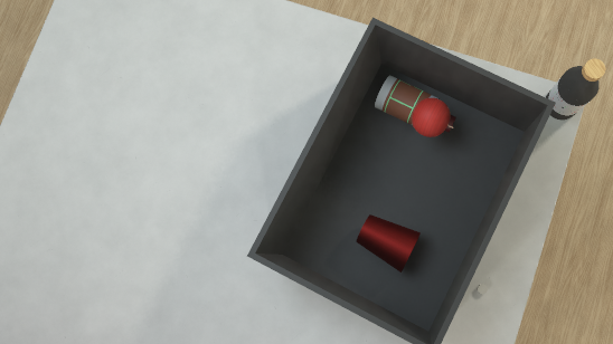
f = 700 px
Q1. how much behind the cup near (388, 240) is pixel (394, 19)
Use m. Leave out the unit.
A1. 0.87

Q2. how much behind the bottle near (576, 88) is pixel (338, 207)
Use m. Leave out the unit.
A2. 0.20

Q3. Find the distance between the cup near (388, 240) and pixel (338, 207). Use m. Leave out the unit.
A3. 0.13

